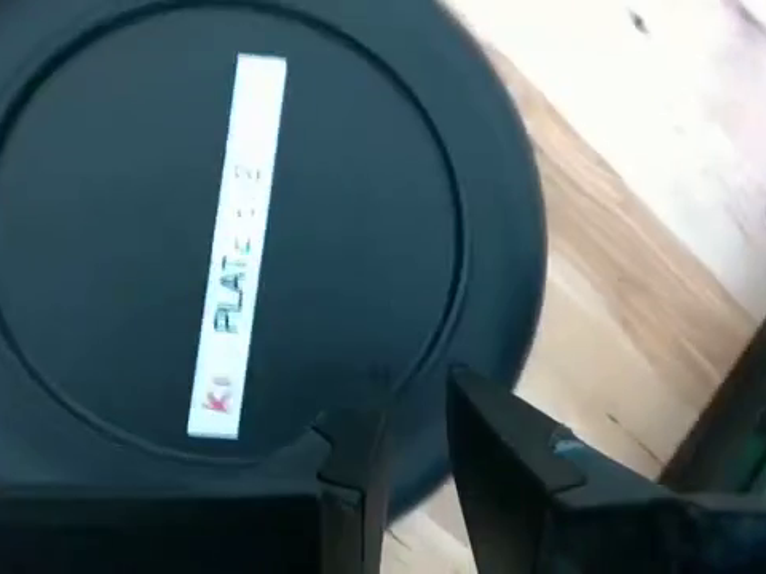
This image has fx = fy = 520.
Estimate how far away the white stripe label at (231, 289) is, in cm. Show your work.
Real span ≈ 10.0 cm
Opposite edges: (212, 437), (263, 56)
Span in pixels = √((263 - 212)² + (437 - 56)²) = 384 px
Depth = focal length · real span / span in pixels = 520 · 10.0 / 384 = 13.5 cm
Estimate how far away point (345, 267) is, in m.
0.140
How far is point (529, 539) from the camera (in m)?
0.064
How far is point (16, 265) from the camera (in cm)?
12.8
